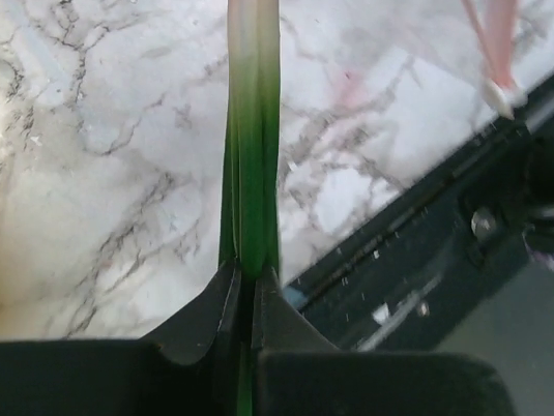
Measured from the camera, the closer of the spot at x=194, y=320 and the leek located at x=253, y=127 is the spot at x=194, y=320.
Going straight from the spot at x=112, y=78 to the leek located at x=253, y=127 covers 16.2 centimetres.
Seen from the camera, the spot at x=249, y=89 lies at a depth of 11.6 centimetres.
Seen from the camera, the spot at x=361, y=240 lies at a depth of 33.5 centimetres.
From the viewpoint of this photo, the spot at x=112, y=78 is 24.1 centimetres away.
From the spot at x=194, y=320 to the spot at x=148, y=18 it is 21.8 centimetres.
